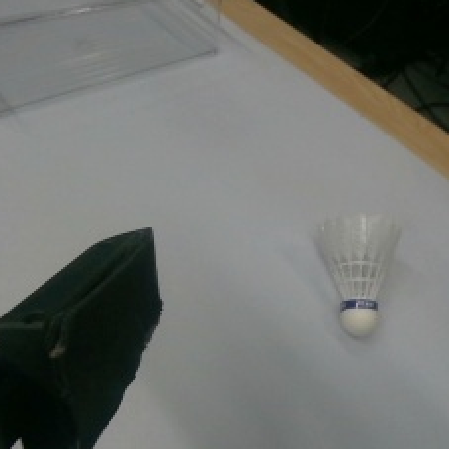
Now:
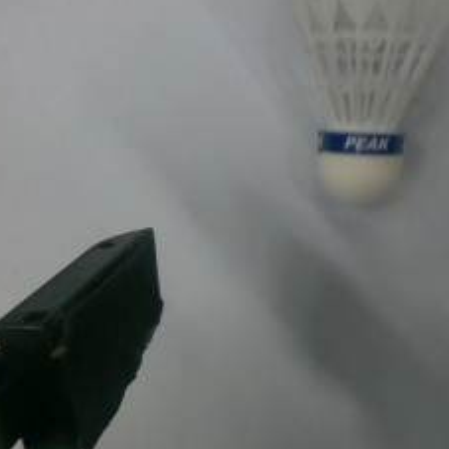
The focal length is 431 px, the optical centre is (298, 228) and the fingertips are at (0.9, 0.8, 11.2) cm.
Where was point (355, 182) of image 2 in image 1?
[361, 320]
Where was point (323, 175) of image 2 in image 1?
[344, 320]
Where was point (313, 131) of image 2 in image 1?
[337, 306]
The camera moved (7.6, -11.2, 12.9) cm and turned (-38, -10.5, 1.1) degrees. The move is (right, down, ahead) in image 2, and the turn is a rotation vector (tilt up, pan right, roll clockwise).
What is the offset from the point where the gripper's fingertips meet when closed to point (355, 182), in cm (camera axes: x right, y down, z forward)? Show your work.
Same point in image 1: (361, 320)
Lens distortion: small
Corrected for the turn = (361, 320) rotated by (38, 10.5, -1.1) degrees = (457, 12)
Parallax in y = 12 - 182 = -170 px
Pixels from centre = 12 - 228 = -216 px
Depth = (focal length * move down - pixels from centre * move ahead) / parallax = (431 * (-11.2) - (-216) * 12.9) / (-170) = (-4827.2 - (-2786.4)) / (-170) = -2040.8 / (-170) = 12.0 cm
Right of the camera = (x - centre x) * depth / focal length = (355 - 298) * 12.0 / 431 = 1.6 cm
Down from the camera = (y - centre y) * depth / focal length = (182 - 228) * 12.0 / 431 = -1.3 cm
Offset = (right, down, depth) - fingertips = (1.6, -1.3, 12.0) - (0.9, 0.8, 11.2) = (0.7, -2.1, 0.8) cm
Would closing now pinch that exact spot? maybe
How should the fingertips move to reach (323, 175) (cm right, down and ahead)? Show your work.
Same point in image 1: (344, 320)
Lens distortion: small
Corrected for the turn = (344, 320) rotated by (38, 10.5, -1.1) degrees = (437, 13)
Parallax in y = 13 - 175 = -162 px
Pixels from centre = 13 - 228 = -215 px
Depth = (focal length * move down - pixels from centre * move ahead) / parallax = (431 * (-11.2) - (-215) * 12.9) / (-162) = (-4827.2 - (-2773.5)) / (-162) = -2053.7 / (-162) = 12.7 cm
Right of the camera = (x - centre x) * depth / focal length = (323 - 298) * 12.7 / 431 = 0.7 cm
Down from the camera = (y - centre y) * depth / focal length = (175 - 228) * 12.7 / 431 = -1.6 cm
Offset = (right, down, depth) - fingertips = (0.7, -1.6, 12.7) - (0.9, 0.8, 11.2) = (-0.2, -2.4, 1.5) cm
Would closing now pinch that exact spot? no
